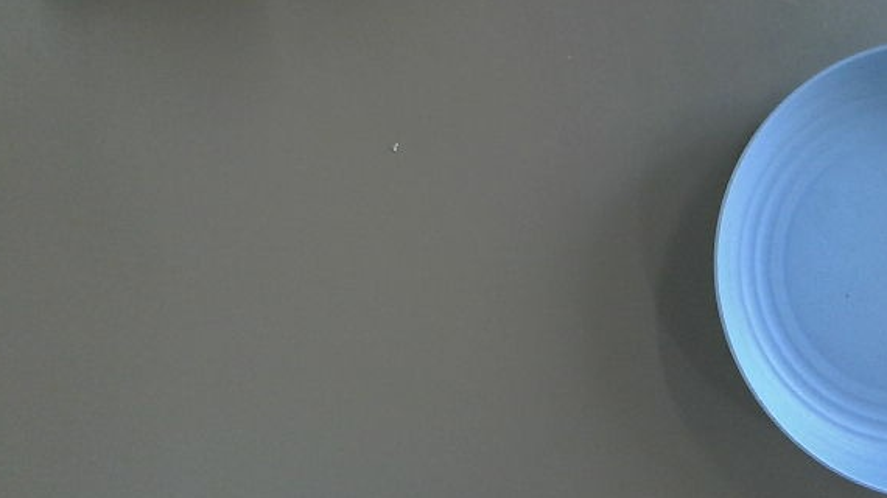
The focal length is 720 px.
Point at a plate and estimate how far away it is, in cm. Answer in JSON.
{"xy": [870, 273], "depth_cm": 37.9}
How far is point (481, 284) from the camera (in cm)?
37.9
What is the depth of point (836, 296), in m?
0.38
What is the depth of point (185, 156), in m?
0.38
